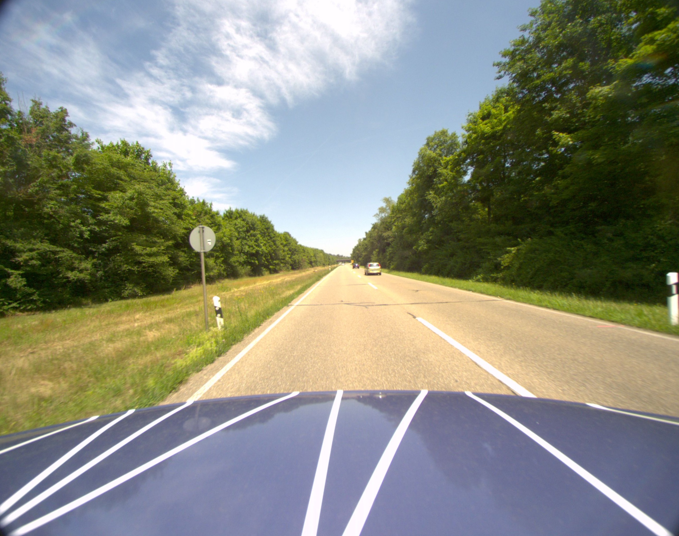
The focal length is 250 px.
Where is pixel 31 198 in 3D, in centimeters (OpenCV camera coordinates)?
(-1806, -409, 1466)

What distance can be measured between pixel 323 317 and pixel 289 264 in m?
73.8

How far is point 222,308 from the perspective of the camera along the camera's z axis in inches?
416

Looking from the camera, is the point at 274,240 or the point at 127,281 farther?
the point at 274,240

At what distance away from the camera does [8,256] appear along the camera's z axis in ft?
44.5

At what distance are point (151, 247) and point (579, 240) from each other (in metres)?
27.1

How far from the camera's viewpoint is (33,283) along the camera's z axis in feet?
46.0

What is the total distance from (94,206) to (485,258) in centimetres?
2926

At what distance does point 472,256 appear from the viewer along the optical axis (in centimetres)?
2202

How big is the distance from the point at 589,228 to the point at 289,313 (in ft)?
51.2

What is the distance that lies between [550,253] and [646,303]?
481 centimetres

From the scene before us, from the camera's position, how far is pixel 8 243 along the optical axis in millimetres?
13626

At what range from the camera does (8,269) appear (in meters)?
13.3

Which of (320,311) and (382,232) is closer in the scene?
(320,311)

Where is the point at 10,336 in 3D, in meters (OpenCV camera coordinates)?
(-10.15, 2.11, 7.74)

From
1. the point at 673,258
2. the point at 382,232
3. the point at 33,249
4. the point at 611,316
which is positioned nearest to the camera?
the point at 611,316

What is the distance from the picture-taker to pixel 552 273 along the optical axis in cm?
1174

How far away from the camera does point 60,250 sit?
1383 cm

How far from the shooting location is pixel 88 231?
17.4 meters

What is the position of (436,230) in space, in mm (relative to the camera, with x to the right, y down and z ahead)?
(10118, -3906, 25898)

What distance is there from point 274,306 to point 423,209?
81.5 feet

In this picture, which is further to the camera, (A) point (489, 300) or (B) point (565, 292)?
(B) point (565, 292)

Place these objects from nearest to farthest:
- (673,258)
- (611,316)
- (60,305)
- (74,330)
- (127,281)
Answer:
(611,316)
(673,258)
(74,330)
(60,305)
(127,281)
